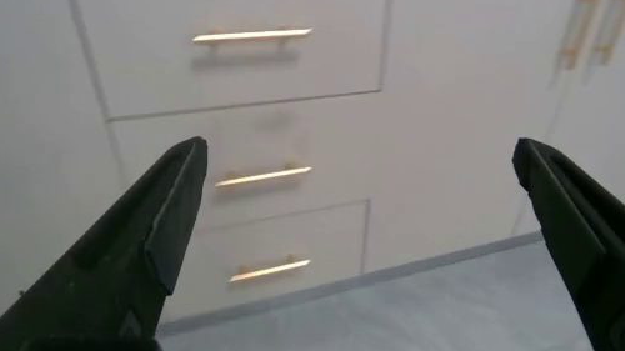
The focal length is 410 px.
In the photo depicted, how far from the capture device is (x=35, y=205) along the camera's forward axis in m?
0.583

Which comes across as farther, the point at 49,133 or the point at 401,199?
the point at 401,199

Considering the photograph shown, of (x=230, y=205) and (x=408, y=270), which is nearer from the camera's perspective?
(x=230, y=205)

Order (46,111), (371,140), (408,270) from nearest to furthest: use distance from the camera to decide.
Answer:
(46,111) → (371,140) → (408,270)

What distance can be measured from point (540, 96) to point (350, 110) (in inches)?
15.72

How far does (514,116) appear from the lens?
76.8 cm

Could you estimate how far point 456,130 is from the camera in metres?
0.746

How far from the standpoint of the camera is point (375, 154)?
2.359ft

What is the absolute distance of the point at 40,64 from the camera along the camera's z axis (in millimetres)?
475

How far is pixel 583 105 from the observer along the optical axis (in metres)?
0.813

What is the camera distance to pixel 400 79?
64.1 cm

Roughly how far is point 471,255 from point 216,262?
2.093 ft

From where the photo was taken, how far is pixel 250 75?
1.852 ft

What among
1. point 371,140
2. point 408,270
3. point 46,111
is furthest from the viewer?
point 408,270

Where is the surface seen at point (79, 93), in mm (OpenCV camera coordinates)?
(-285, -102, 507)

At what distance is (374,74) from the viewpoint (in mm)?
623

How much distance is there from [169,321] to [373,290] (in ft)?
1.427

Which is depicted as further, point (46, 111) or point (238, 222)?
point (238, 222)

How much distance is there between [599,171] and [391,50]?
734 mm

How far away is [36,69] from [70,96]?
4.5 centimetres

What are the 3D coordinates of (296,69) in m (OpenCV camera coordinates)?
(-0.021, -0.153, 0.580)

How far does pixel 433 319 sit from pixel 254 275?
0.395 metres

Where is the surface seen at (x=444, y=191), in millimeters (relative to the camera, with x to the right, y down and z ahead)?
(278, 34, 843)
